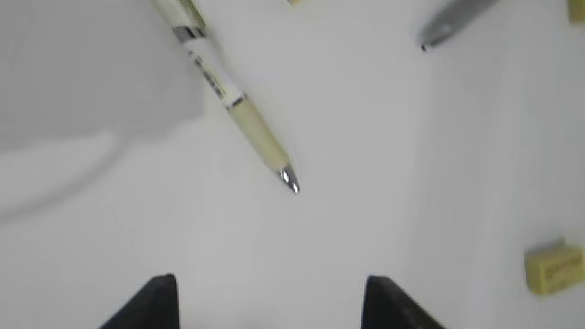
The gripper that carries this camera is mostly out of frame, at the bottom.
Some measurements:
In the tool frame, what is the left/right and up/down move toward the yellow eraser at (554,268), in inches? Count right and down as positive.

(+6.6, +3.1)

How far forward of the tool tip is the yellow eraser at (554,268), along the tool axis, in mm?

158

